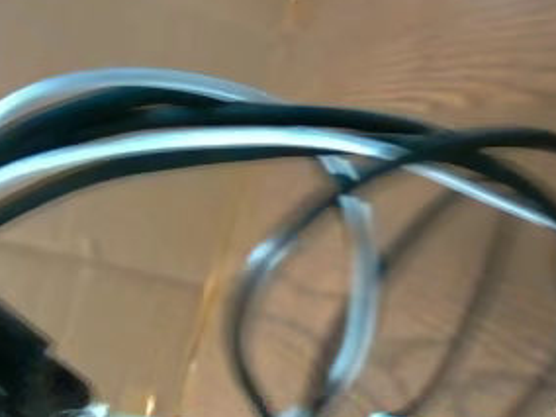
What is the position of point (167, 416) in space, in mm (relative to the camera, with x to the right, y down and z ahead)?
(-162, 312, 977)

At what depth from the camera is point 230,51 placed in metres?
0.960

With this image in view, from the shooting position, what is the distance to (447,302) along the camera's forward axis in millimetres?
460

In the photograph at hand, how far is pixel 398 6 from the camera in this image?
66.9cm

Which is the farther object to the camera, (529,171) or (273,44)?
(273,44)

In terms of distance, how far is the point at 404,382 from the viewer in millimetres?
483

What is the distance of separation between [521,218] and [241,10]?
65.7cm

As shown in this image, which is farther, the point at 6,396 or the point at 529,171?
the point at 529,171

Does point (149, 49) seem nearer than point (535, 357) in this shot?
No

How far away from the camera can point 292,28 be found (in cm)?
96.1

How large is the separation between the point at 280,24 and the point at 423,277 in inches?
23.46

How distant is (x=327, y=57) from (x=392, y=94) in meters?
0.204

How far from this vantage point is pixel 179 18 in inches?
36.64

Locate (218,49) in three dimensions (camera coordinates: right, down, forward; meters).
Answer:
(-0.080, -0.227, 0.954)

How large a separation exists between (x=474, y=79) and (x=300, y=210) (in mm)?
304

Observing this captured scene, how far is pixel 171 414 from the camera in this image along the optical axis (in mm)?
979

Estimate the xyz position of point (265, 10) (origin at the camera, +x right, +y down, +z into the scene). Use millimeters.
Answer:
(-14, -291, 972)

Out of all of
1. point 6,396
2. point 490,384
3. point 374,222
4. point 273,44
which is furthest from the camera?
point 273,44

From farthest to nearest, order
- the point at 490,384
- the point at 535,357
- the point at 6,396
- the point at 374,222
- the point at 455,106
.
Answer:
the point at 374,222 → the point at 455,106 → the point at 490,384 → the point at 535,357 → the point at 6,396

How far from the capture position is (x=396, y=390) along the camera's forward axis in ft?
1.612

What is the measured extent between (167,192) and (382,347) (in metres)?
0.504

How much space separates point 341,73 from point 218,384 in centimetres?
43.2

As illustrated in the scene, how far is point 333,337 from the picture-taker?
0.603 meters
